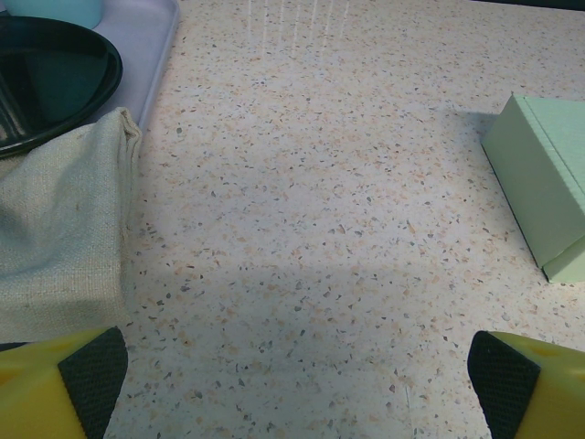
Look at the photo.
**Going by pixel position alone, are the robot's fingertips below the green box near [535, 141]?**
yes

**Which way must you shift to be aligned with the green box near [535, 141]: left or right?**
right

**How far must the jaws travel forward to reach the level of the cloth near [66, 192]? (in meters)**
0.073 meters

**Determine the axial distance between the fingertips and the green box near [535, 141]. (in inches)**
5.2 inches

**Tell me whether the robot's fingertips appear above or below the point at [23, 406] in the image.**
above

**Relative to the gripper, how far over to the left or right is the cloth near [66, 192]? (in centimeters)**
left by 10.2 centimeters

